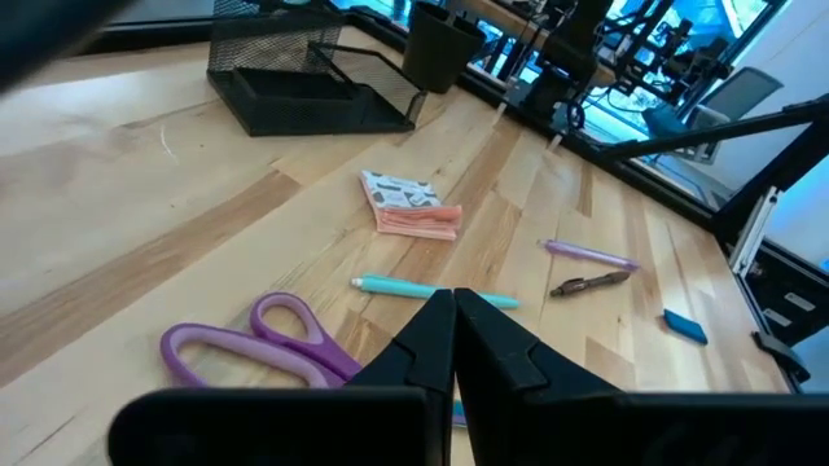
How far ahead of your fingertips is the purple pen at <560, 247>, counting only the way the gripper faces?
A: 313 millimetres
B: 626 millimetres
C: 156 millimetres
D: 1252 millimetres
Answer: A: 313 millimetres
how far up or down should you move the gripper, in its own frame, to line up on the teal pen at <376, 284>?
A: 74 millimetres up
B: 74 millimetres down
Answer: B: 74 millimetres down
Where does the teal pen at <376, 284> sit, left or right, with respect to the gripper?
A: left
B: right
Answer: A: left
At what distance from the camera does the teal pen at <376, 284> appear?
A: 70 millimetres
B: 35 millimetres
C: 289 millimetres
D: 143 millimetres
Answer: C: 289 millimetres
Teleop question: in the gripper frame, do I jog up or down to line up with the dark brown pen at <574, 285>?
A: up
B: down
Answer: B: down
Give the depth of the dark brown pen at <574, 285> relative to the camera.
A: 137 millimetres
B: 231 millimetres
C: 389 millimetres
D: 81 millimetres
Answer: C: 389 millimetres
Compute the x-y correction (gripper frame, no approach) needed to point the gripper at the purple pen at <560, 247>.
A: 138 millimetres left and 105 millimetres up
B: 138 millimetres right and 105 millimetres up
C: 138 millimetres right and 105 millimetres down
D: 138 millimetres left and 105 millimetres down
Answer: C: 138 millimetres right and 105 millimetres down
